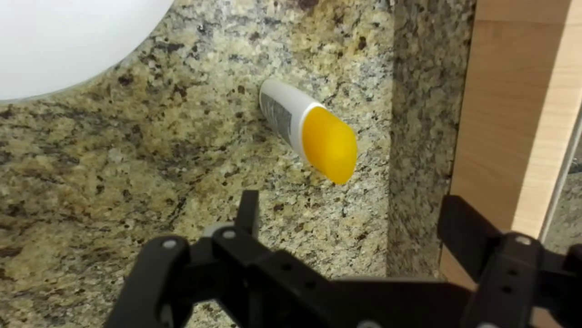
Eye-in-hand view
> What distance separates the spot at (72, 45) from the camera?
Along the camera's viewing axis, the spot at (72, 45) is 8.4 inches out.
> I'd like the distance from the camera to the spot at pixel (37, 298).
From where the picture was taken, the spot at pixel (37, 298) is about 10.9 inches away.
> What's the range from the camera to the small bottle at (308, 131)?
Relative to the camera, the small bottle at (308, 131) sits at a depth of 7.4 inches.
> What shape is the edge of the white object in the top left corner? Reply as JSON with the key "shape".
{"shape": "curved"}
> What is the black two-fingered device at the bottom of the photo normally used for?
It is used for grasping and picking up objects.
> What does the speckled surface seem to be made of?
Granite or similar stone
